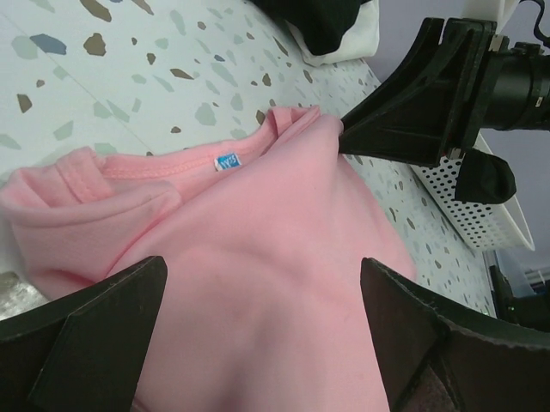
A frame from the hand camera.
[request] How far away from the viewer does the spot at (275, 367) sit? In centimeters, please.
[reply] Roughly 16.5 centimeters.
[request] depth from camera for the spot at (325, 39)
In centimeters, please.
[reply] Roughly 37.7 centimeters.
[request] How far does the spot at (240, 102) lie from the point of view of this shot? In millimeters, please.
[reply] Roughly 274 millimeters.
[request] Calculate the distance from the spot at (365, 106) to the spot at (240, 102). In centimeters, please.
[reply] Roughly 10.7 centimeters.
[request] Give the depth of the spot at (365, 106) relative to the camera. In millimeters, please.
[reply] Roughly 288 millimeters.
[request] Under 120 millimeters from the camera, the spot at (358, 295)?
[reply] Nope.
